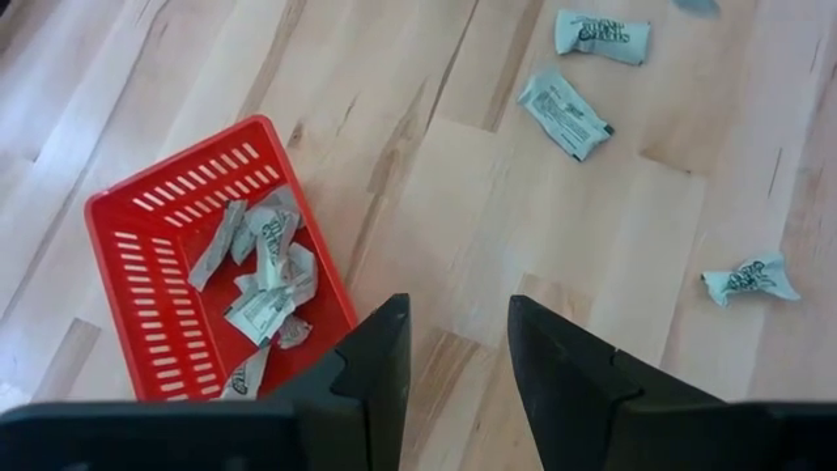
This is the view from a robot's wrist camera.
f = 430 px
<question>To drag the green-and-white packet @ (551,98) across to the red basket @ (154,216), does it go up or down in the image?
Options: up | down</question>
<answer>down</answer>
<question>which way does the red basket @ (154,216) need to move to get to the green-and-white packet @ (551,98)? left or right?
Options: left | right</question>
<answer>right</answer>
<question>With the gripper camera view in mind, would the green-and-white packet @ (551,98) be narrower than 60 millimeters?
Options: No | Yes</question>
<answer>Yes</answer>
